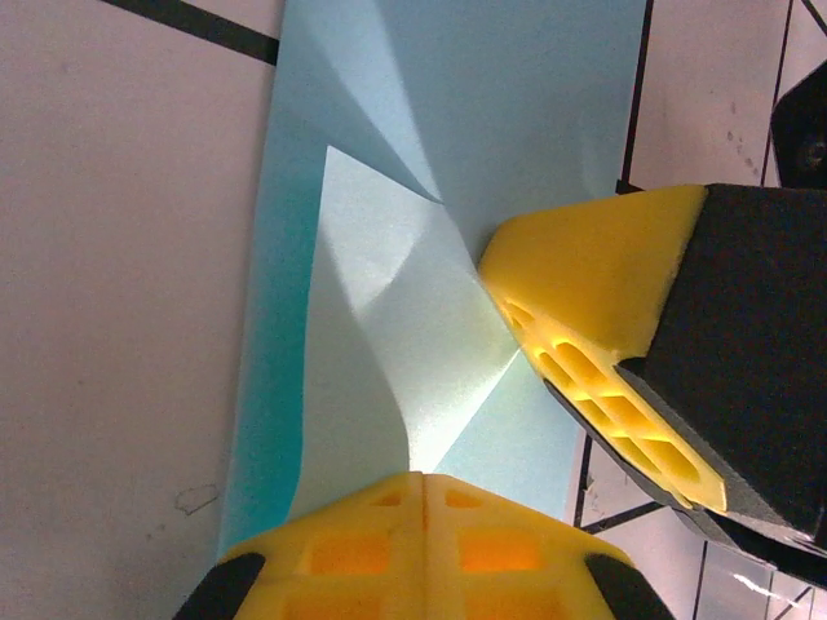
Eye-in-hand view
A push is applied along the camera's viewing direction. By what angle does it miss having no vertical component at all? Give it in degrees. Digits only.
51
